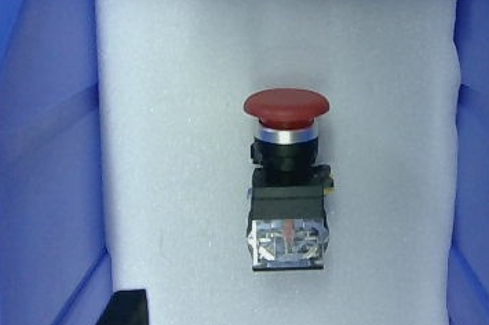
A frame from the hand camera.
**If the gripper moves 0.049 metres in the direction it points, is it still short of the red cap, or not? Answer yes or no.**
yes

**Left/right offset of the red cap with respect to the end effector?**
left: 0.022 metres

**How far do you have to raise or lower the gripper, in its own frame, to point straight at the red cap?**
up: 0.030 metres

